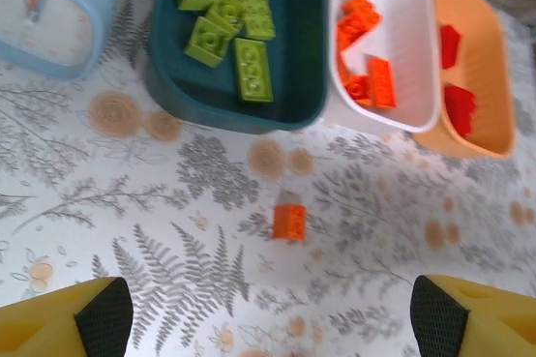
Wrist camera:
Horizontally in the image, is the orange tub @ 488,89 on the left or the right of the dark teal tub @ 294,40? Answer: right
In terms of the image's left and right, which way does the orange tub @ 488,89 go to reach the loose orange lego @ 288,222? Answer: left
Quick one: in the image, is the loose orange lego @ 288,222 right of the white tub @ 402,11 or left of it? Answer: left
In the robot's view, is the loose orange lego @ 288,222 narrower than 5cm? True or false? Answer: true
